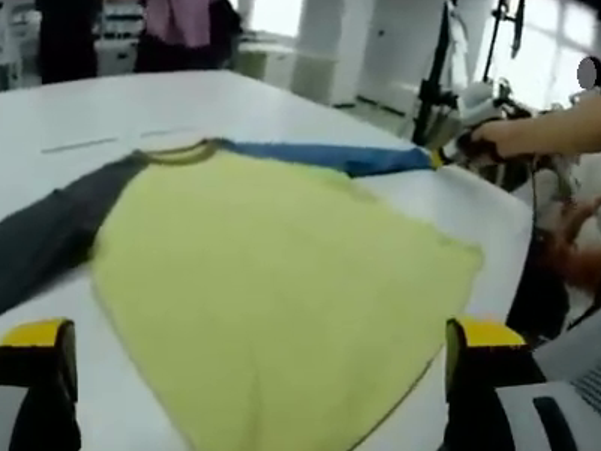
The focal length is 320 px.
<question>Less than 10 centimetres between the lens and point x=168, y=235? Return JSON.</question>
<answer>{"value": false}</answer>
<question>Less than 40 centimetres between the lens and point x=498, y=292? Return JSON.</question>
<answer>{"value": true}</answer>
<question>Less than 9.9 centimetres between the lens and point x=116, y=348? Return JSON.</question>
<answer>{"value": false}</answer>
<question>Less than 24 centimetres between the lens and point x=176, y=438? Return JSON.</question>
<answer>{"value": true}</answer>
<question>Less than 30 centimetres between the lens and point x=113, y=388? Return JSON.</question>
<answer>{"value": true}</answer>
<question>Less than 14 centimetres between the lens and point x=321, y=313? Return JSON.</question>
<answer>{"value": false}</answer>
